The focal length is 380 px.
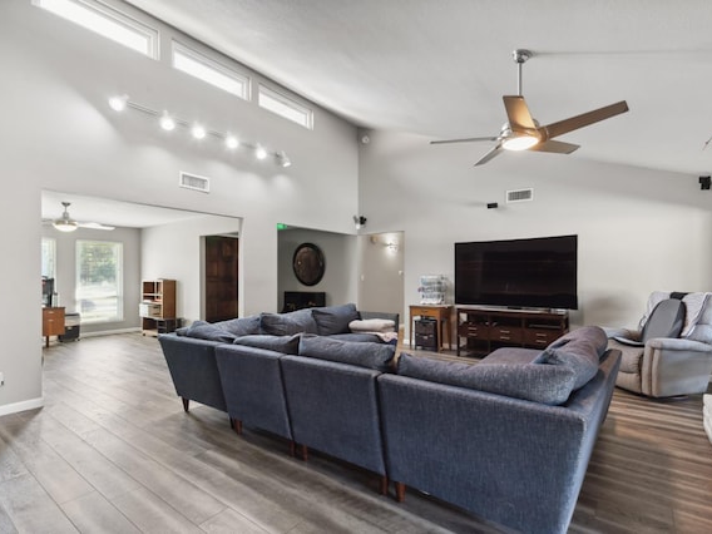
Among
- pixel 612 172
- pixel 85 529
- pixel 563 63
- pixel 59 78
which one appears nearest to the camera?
pixel 85 529

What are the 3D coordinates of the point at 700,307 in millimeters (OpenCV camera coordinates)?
(3575, 424, 3856)

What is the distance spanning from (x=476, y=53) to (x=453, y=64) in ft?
1.03

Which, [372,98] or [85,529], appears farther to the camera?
[372,98]

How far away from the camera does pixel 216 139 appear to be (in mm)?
5426

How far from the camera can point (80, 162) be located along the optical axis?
4083 mm

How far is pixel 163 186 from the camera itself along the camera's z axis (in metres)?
4.83

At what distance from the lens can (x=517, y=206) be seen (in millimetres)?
5848

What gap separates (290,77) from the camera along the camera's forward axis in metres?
5.22

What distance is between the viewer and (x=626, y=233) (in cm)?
498

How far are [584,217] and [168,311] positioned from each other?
7.45 meters

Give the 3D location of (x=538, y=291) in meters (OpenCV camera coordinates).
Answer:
(2.60, 0.35, 5.36)

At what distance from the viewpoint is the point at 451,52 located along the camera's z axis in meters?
2.86

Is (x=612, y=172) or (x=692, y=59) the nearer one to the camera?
(x=692, y=59)

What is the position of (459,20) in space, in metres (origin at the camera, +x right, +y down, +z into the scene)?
(0.66, -1.57, 2.42)

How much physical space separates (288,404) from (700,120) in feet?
12.3

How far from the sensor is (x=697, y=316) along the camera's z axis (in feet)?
12.6

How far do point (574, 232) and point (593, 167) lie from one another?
918 mm

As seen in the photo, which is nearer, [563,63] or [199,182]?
[563,63]

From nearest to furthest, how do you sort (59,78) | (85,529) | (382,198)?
(85,529)
(59,78)
(382,198)

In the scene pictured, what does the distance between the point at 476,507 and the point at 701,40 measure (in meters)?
2.64

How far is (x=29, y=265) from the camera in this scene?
3722 millimetres

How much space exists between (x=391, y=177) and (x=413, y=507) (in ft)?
19.7
